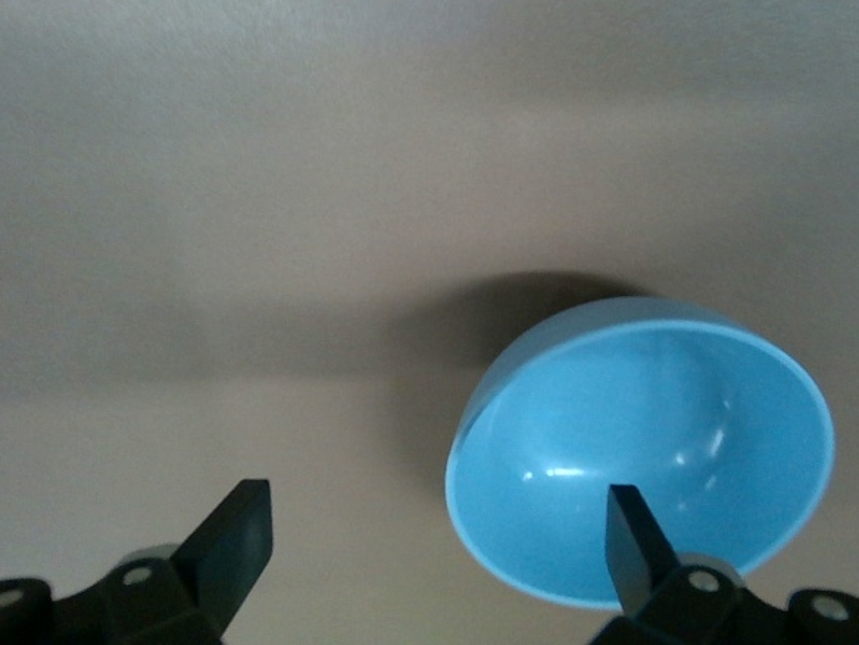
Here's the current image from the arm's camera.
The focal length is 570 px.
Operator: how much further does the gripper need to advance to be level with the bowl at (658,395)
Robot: 2.9 in in the pointing direction.
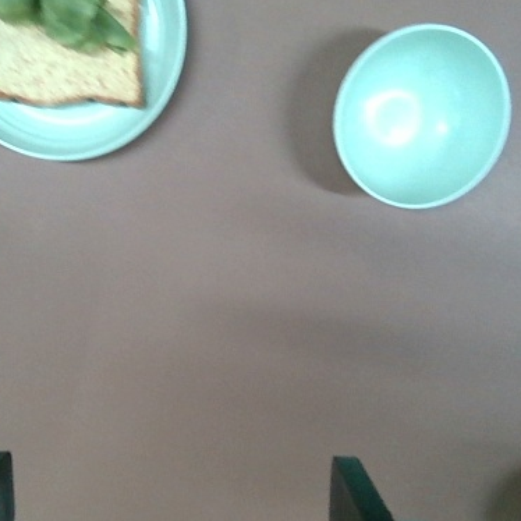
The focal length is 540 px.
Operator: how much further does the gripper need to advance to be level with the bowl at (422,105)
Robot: 11.9 in in the pointing direction.
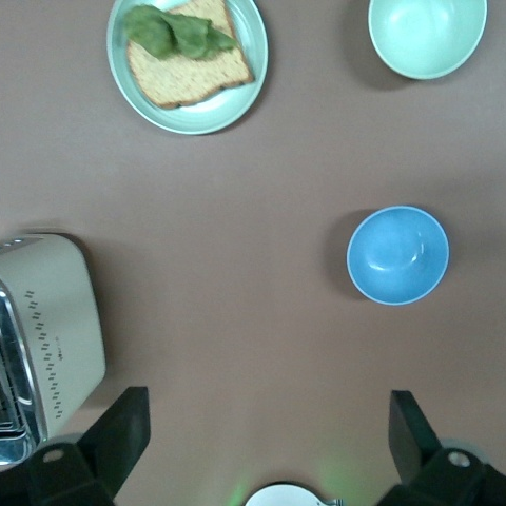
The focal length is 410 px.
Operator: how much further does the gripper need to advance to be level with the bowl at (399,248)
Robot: 16.5 in in the pointing direction.
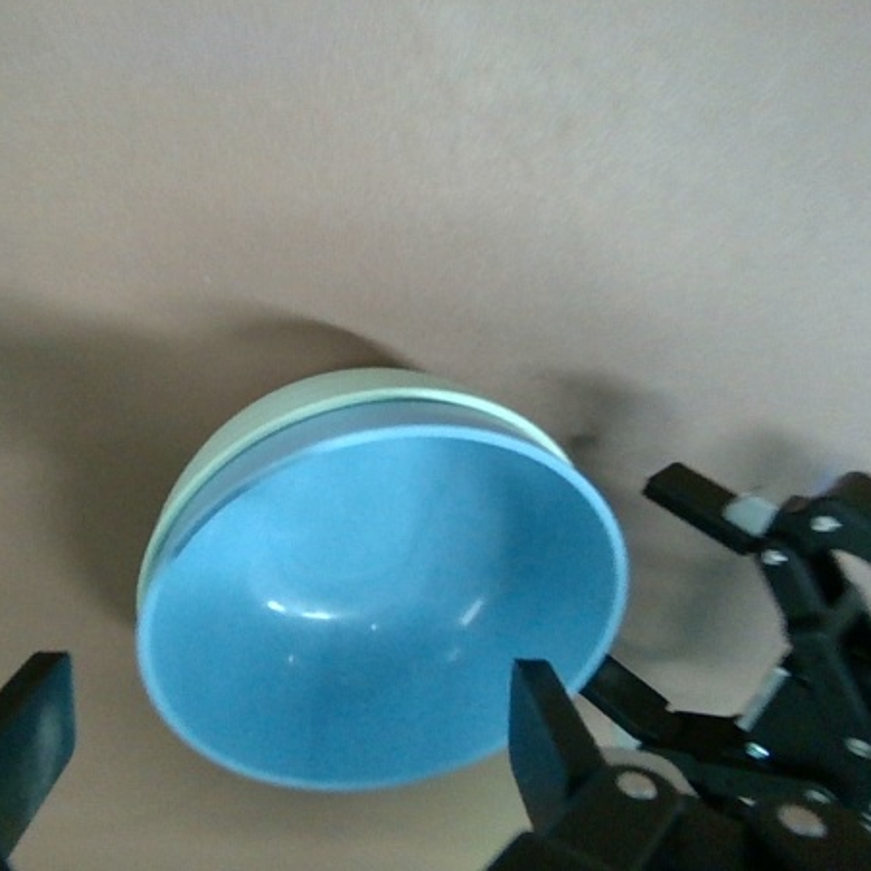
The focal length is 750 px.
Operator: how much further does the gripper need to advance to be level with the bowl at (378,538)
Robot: 3.6 in in the pointing direction.
